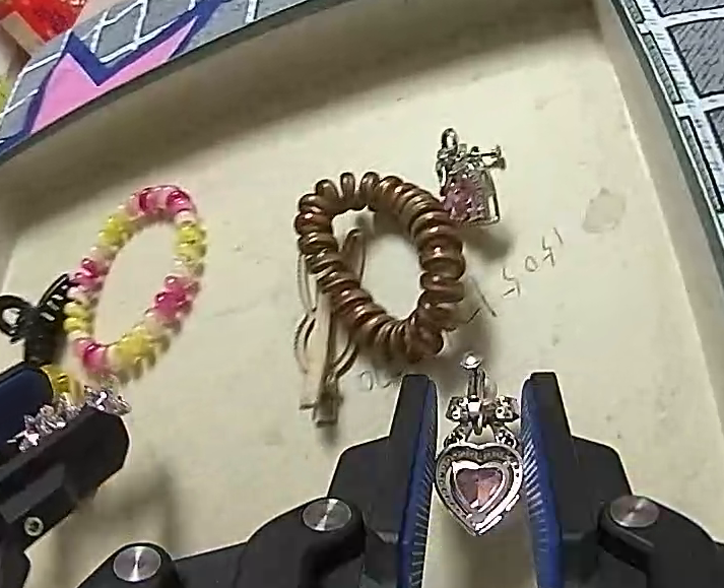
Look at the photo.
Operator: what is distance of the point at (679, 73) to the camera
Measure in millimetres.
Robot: 160
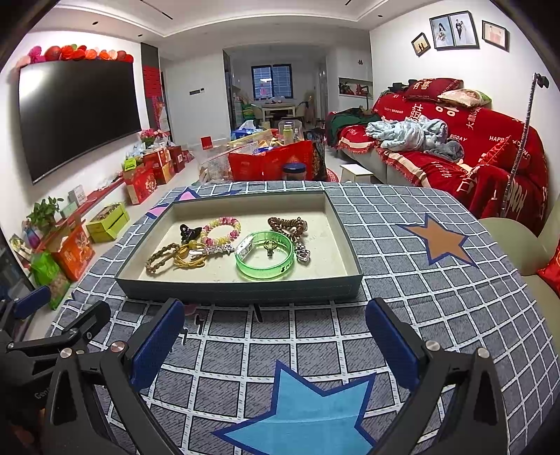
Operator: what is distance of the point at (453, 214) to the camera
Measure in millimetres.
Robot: 347
